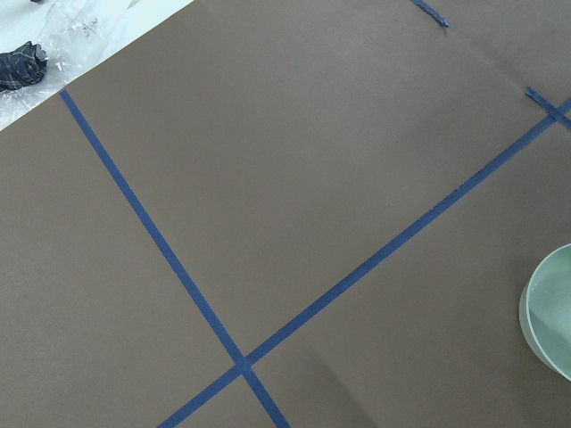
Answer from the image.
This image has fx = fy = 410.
Query: Which has the larger depth value, point (343, 71) or point (556, 230)?
Result: point (343, 71)
Query: What's the depth to point (30, 24)? Give it in centimeters.
Result: 67.8
Query: Roughly how far is point (85, 176) from point (556, 230) in the actual scene? Give it in centimeters.
Result: 48.6
Query: How far does point (85, 176) lie from the point of view of this shot? Give it in centimeters.
Result: 46.4
Query: How far does point (53, 337) lie from the point of view of this shot? Give it in centimeters.
Result: 40.9
Query: Estimate the camera's range to point (22, 251). Give it in centimeters.
Result: 44.3
